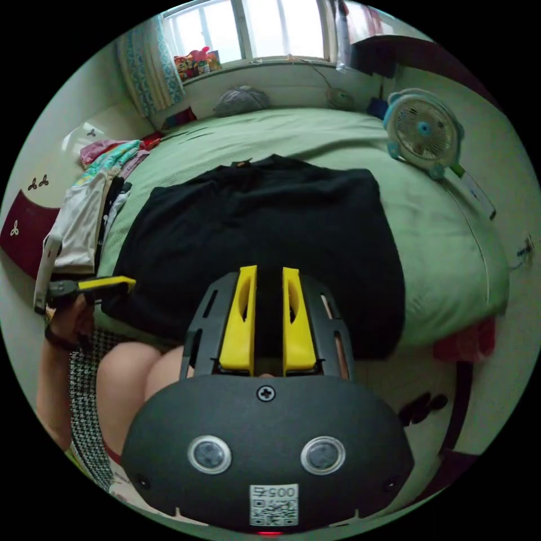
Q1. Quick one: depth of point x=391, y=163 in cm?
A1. 31.9 cm.

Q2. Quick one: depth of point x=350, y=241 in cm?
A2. 21.7 cm.

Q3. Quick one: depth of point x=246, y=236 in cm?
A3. 25.0 cm.

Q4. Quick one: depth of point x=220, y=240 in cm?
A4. 25.4 cm.

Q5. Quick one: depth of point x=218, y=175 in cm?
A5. 31.4 cm.

